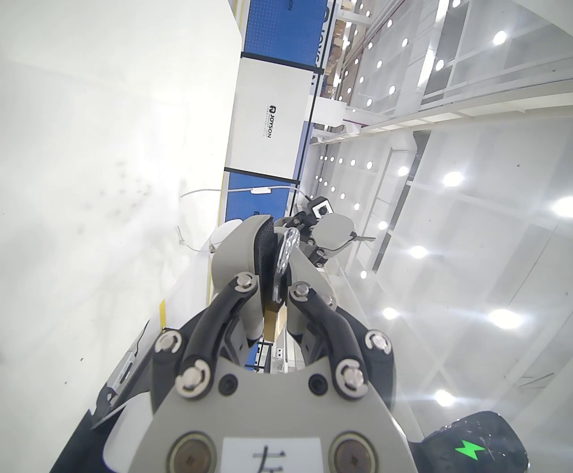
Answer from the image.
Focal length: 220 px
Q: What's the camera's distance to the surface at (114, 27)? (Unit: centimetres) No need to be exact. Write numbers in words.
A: Seventeen centimetres
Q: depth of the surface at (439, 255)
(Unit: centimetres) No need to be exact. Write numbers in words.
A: Three hundred ninety-six centimetres
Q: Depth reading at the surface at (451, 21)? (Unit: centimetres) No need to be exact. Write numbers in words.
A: Three hundred forty-seven centimetres
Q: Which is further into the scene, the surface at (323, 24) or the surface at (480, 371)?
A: The surface at (480, 371)
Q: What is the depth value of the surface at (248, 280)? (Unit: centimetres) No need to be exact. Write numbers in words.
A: Nine centimetres
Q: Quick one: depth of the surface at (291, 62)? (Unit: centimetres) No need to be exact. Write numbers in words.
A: Two hundred nineteen centimetres
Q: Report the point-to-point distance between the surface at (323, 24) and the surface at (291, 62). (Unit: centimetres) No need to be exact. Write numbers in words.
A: Forty-seven centimetres
